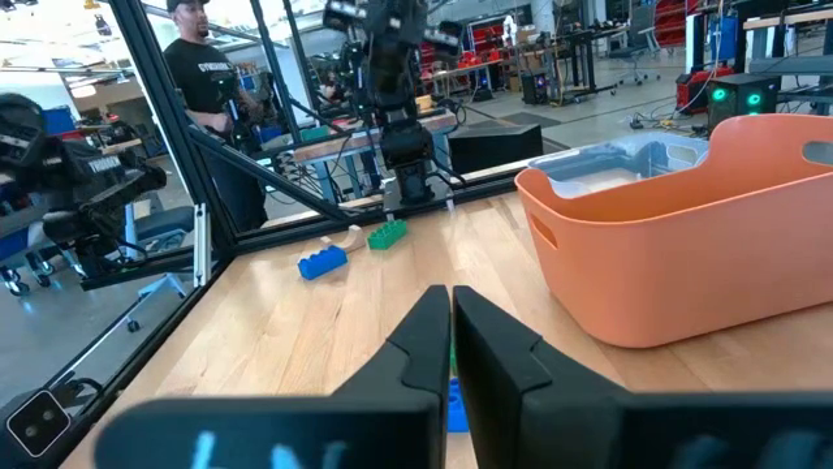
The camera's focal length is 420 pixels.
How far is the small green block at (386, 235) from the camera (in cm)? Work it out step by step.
Real span ≈ 6.7 cm
Endpoints: (370, 246), (405, 223)
Apparent span = √((405 − 370)² + (246 − 223)²) = 42 px
Depth = focal length × real span ÷ apparent span = 420 × 6.7 ÷ 42 = 67.0 cm
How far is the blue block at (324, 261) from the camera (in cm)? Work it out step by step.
Real span ≈ 6.6 cm
Endpoints: (301, 272), (344, 252)
Apparent span = √((344 − 301)² + (272 − 252)²) = 47 px
Depth = focal length × real span ÷ apparent span = 420 × 6.6 ÷ 47 = 59.0 cm
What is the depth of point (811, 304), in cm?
30.9
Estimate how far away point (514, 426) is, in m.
0.065
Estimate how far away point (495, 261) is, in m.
0.511
